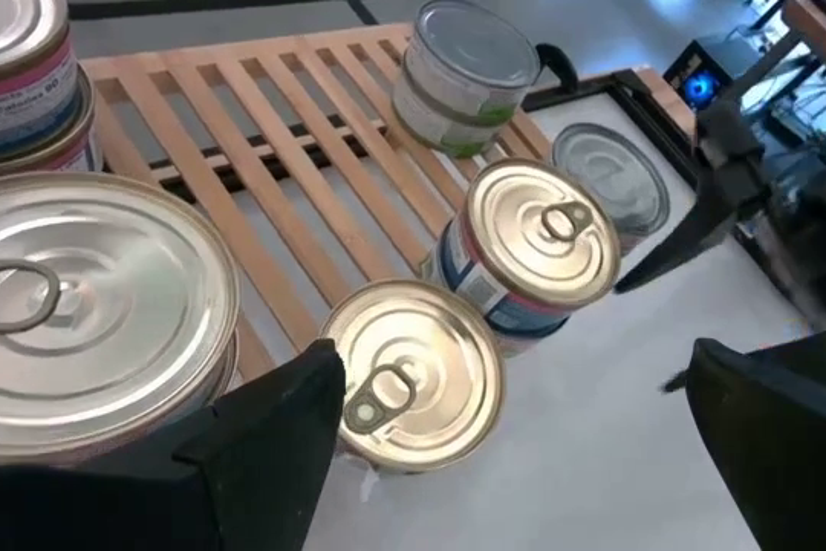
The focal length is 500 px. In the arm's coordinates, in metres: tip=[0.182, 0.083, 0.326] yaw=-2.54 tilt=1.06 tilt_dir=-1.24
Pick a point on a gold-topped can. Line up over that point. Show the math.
Gold-topped can: pixel (415, 342)
Where the gripper would land: (406, 458)
Offset right in the image ≈ 0.009 m
Offset up in the image ≈ 0.061 m
Image right, in the arm's axes = (cos(yaw), sin(yaw)) = (cos(-2.54), sin(-2.54)) = (-0.824, -0.566)
Image up, in the arm's axes = (-sin(yaw), cos(yaw)) = (0.566, -0.824)
Move = offset right * image right + offset up * image up = 0.009 * (-0.824, -0.566) + 0.061 * (0.566, -0.824) = (0.027, -0.055) m
Goal = tip + move = (0.182, 0.083) + (0.027, -0.055) = (0.209, 0.028) m
Distance to move = sqrt(0.027^2 + (-0.055)^2) = 0.061 m
Lined up already (within 0.02 m)? 0.061 >= 0.02, so no
